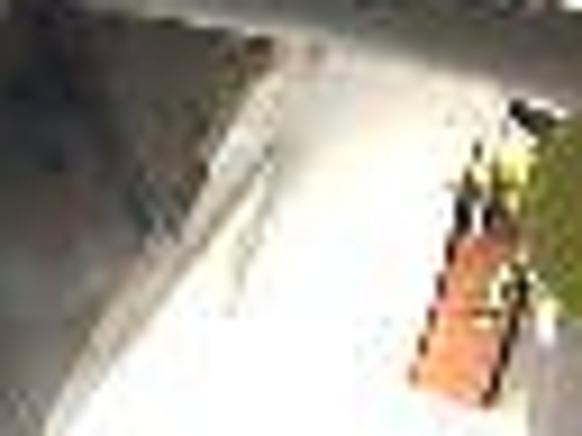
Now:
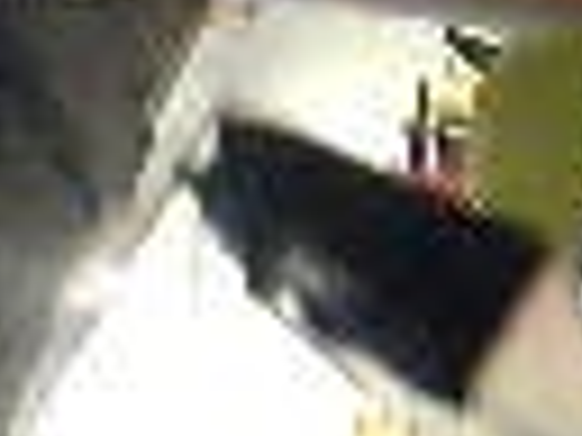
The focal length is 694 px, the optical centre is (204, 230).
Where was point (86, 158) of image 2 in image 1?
[140, 182]
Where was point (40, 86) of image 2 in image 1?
[105, 111]
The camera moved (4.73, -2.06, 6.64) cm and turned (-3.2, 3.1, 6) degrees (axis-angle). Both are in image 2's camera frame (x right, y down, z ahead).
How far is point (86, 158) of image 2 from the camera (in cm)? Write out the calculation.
Same point in image 1: (140, 182)
Lens distortion: small
Without the rotation = (140, 182) rotated by (3.2, -3.1, -6) degrees = (95, 152)
Disparity in x = 95 − 86 = 9 px, too small to triangulate
Estimated depth ≈ 299.8 cm
